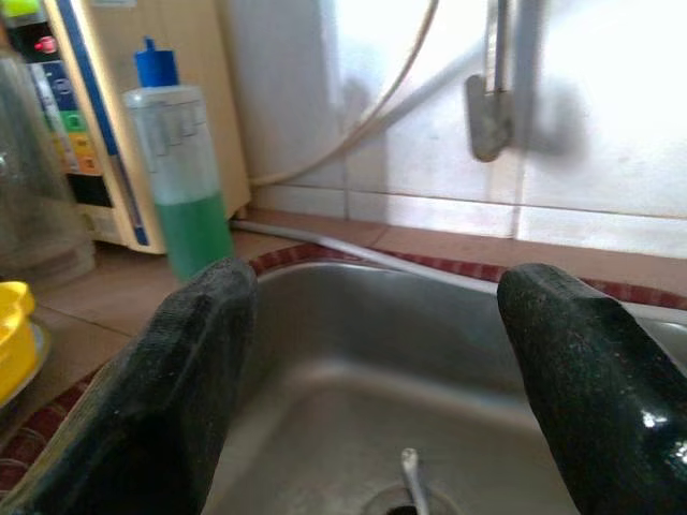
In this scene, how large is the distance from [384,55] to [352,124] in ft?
0.253

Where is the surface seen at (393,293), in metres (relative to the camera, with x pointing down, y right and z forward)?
(0.039, 0.050, 0.416)

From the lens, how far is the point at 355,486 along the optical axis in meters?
0.383

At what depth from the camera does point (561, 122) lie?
0.369 m

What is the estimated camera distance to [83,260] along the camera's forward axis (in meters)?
0.428

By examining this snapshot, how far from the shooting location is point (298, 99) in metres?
0.473

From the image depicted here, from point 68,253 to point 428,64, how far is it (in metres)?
0.391

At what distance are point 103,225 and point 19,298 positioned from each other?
15.6 centimetres

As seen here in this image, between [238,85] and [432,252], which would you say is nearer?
[432,252]

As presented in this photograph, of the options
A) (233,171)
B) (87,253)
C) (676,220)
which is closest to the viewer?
(676,220)

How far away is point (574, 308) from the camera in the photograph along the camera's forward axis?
0.073 meters

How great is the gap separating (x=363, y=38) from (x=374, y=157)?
116 mm

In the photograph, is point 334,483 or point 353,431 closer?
point 334,483

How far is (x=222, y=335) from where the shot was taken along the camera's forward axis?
0.075 meters

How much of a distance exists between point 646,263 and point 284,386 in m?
0.363

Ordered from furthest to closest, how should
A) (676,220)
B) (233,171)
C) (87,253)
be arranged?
(233,171) → (87,253) → (676,220)

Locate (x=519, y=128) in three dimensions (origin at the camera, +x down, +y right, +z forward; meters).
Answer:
(-0.112, 0.160, 0.386)

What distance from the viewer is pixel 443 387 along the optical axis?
0.436 meters

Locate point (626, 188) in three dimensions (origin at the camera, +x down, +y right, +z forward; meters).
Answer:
(-0.056, 0.246, 0.369)

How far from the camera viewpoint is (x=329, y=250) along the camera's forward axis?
0.449 meters

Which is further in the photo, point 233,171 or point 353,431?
point 233,171

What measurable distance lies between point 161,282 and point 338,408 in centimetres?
22.1

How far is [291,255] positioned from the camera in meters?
0.449
